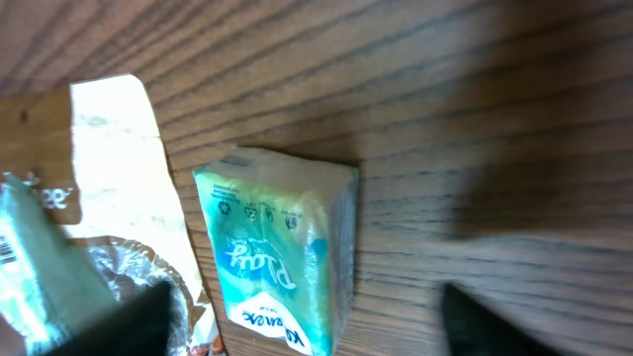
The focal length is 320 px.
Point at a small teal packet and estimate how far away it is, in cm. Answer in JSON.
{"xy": [278, 198], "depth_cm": 9.1}
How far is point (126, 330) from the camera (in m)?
0.063
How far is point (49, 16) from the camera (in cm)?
14.1
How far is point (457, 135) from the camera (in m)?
0.091
